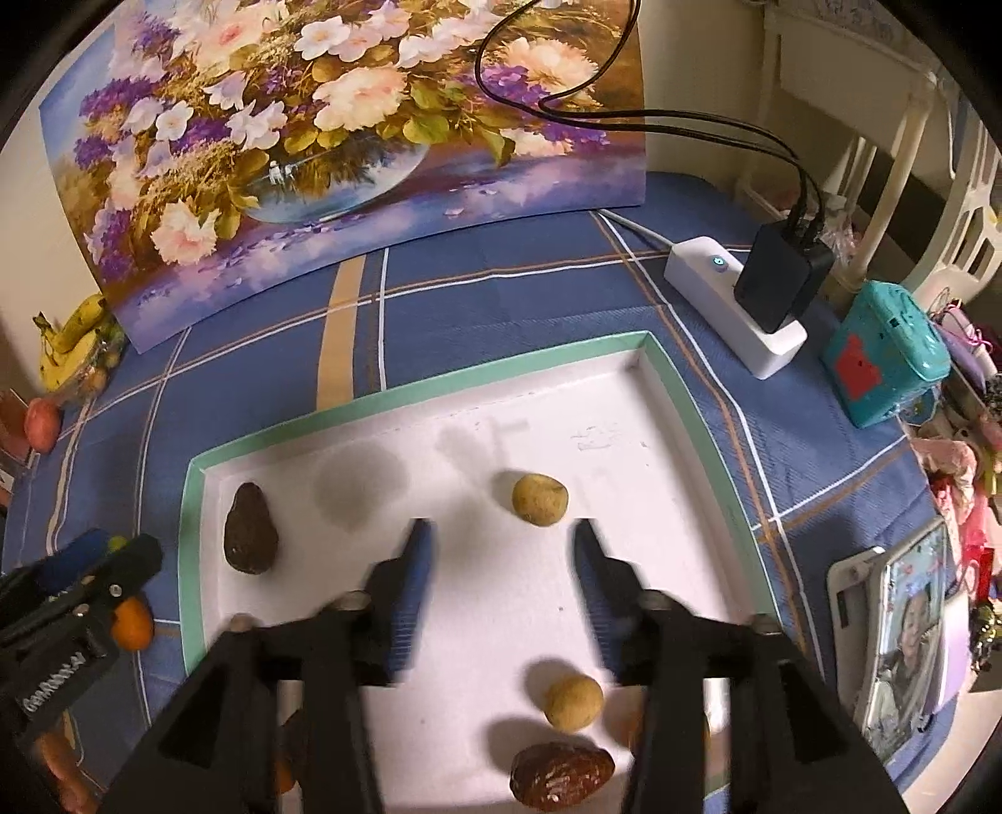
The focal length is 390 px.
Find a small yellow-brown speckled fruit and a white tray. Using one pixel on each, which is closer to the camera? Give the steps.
Small yellow-brown speckled fruit: pixel (537, 496), depth ≈ 16.6 cm
White tray: pixel (603, 416), depth ≈ 20.2 cm
Compare the depths: 16.6 < 20.2
Closer to the camera: small yellow-brown speckled fruit
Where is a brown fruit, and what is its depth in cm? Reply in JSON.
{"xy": [248, 535], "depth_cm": 16.1}
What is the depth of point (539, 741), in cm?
13.1
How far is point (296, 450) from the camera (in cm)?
20.4
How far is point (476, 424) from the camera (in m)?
0.207
